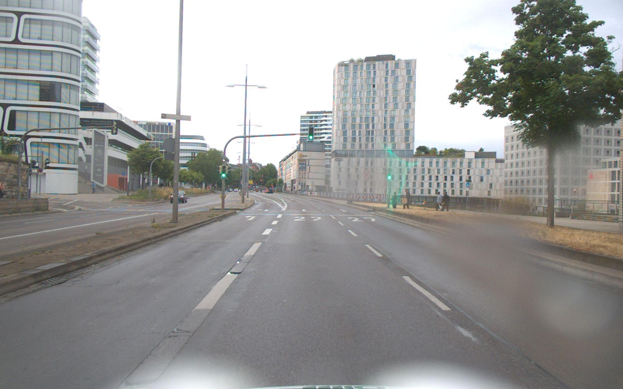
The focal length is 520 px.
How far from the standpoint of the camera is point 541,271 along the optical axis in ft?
34.4

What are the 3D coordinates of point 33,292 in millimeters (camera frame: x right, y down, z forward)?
(-4512, 1544, 8341)

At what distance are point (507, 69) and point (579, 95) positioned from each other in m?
2.70

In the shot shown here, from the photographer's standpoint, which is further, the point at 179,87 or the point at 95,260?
the point at 179,87

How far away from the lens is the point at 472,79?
69.4 feet

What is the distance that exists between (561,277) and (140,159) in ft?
197

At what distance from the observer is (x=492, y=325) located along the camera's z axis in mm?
6349

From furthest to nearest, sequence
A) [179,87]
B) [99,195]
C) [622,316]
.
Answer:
[99,195], [179,87], [622,316]

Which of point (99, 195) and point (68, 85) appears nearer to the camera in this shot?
point (68, 85)

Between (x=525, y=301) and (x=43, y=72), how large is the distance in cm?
6754

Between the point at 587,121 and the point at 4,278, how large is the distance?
18.8m

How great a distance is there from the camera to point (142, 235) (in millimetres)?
16464

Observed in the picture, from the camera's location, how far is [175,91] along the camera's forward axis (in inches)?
854

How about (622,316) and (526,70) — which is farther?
(526,70)

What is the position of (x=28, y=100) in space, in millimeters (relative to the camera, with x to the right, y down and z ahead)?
(-34830, -10416, 63214)

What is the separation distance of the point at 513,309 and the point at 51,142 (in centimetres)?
6606

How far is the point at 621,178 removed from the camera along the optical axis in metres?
24.5

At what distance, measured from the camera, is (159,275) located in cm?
992

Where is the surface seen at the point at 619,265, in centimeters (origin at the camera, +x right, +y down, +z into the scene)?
(554, 129, 958)

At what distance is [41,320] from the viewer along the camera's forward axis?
6.49 m

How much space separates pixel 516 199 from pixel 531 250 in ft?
160

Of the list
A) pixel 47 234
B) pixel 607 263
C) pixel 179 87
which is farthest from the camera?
pixel 179 87

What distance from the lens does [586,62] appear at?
64.8ft
